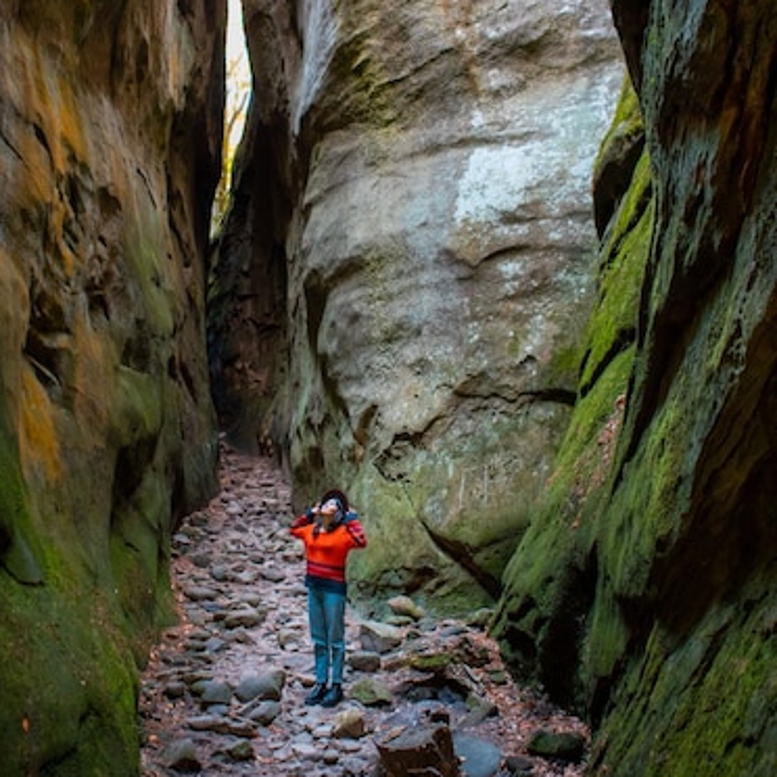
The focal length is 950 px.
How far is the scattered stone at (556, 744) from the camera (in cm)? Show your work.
Edge pixels: (529, 739), (585, 751)
True size ≈ 36.4 cm
Apparent size = sqrt((585 - 529)^2 + (751 - 739)^2) = 57 px
Depth = focal length * true size / apparent size = 950 * 36.4 / 57 = 606.7 cm
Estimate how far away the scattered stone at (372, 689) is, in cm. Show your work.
Edge pixels: (347, 694), (392, 694)
True size ≈ 35.1 cm
Apparent size = 392 - 347 = 45 px
Depth = focal length * true size / apparent size = 950 * 35.1 / 45 = 741.0 cm
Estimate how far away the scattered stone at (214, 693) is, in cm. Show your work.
Edge pixels: (192, 692), (233, 692)
True size ≈ 31.7 cm
Apparent size = 233 - 192 = 41 px
Depth = focal length * true size / apparent size = 950 * 31.7 / 41 = 734.5 cm
